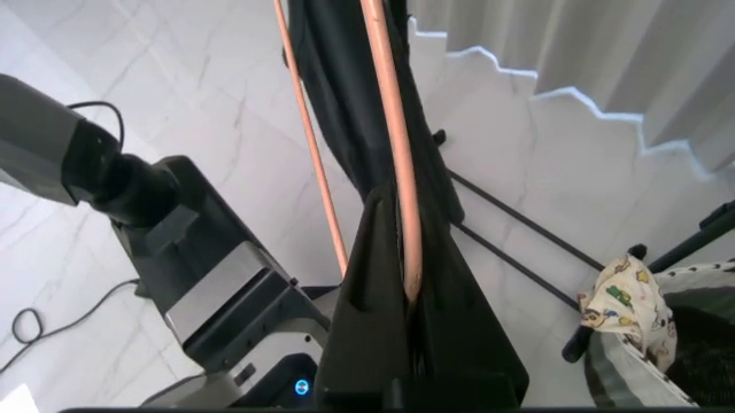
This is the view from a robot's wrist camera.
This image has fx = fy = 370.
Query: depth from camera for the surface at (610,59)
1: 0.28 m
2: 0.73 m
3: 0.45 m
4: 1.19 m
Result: 4
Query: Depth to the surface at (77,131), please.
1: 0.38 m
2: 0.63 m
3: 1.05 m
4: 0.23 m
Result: 1
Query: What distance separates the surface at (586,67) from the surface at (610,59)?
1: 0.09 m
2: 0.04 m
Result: 1
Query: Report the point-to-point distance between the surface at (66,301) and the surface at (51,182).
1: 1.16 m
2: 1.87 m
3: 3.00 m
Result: 1
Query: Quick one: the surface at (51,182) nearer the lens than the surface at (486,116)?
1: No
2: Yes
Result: 2
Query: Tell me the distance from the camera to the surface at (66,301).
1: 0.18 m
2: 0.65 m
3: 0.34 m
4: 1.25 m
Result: 4
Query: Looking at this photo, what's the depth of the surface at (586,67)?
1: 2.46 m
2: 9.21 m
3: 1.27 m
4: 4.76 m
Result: 3
